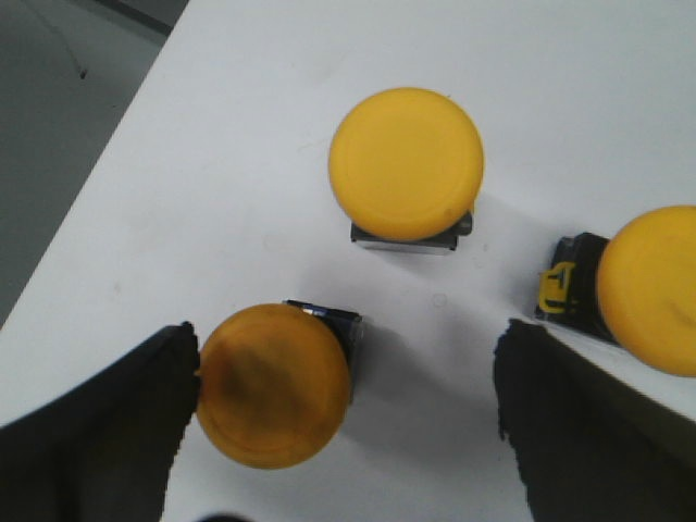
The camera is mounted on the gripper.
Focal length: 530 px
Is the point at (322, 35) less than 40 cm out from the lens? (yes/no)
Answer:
yes
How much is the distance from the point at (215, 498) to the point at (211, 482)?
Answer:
Approximately 0.6 cm.
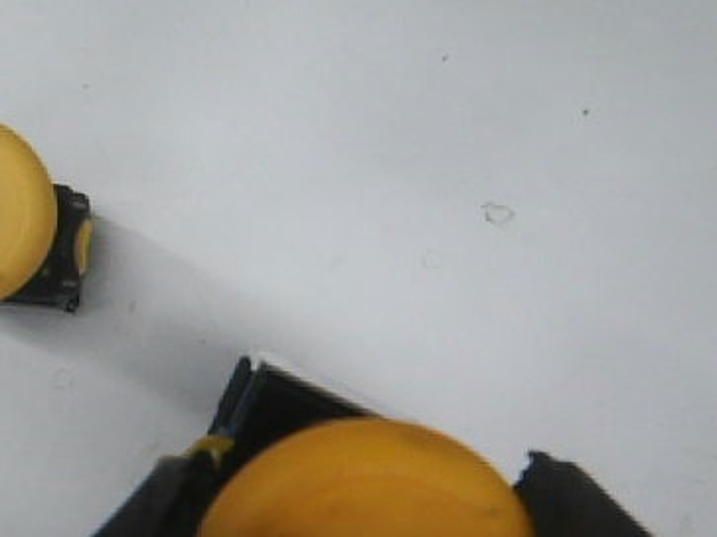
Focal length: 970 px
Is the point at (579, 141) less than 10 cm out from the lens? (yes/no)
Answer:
no
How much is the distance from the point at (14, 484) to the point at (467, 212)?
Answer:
Approximately 14.1 cm.
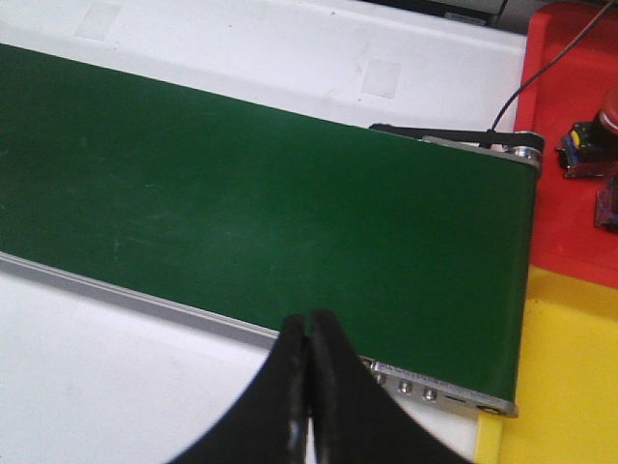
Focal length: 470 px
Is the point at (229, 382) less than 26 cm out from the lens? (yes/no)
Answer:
no
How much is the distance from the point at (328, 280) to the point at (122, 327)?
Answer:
Approximately 16.1 cm.
